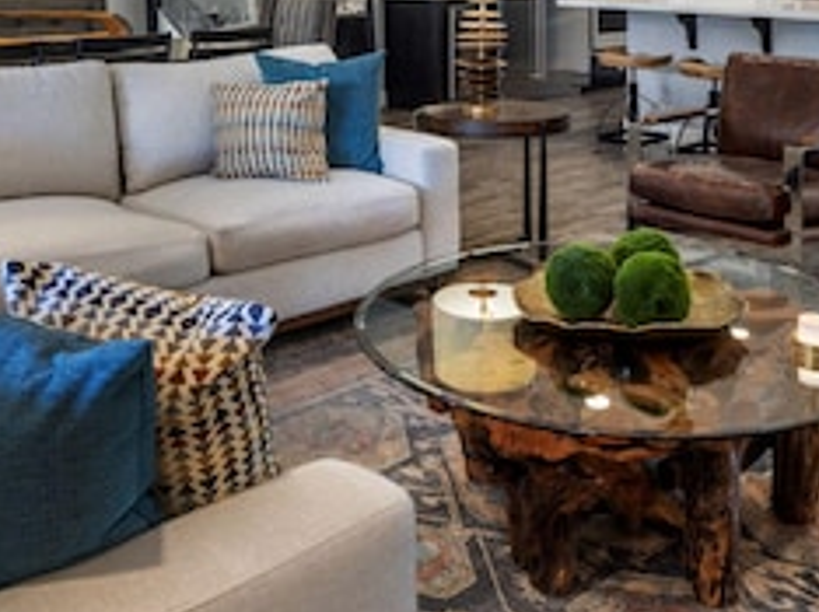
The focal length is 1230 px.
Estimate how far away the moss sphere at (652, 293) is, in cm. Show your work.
Opposite edges: (613, 288), (691, 288)
True size ≈ 15.4 cm
Apparent size = 691 − 613 = 78 px
Depth = focal length × true size ÷ apparent size = 1230 × 15.4 ÷ 78 = 242.8 cm
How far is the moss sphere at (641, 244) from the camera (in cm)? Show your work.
Opposite edges: (610, 250), (677, 245)
True size ≈ 14.1 cm
Apparent size = √((677 − 610)² + (250 − 245)²) = 67 px
Depth = focal length × true size ÷ apparent size = 1230 × 14.1 ÷ 67 = 258.9 cm
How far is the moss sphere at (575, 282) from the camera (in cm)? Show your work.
Opposite edges: (579, 242), (579, 322)
True size ≈ 16.1 cm
Apparent size = 322 − 242 = 80 px
Depth = focal length × true size ÷ apparent size = 1230 × 16.1 ÷ 80 = 247.5 cm
